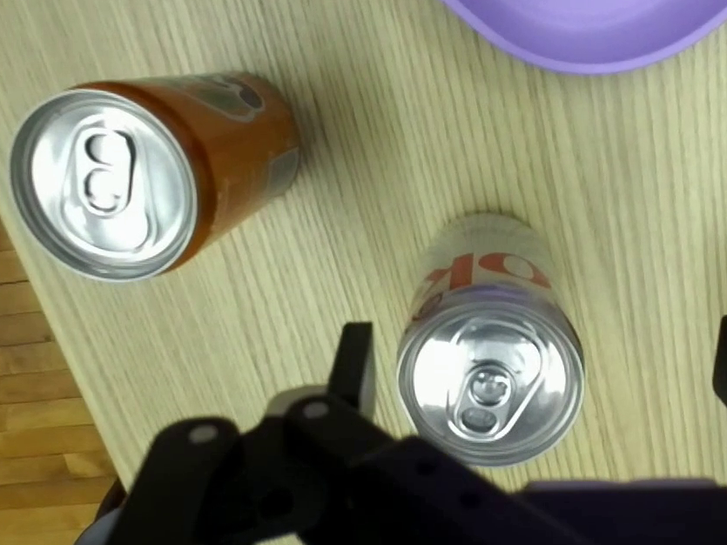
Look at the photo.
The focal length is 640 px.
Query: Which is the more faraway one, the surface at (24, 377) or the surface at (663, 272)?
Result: surface at (24, 377)
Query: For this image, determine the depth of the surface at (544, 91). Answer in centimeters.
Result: 25.2
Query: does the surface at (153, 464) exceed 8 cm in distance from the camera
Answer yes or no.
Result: Yes.
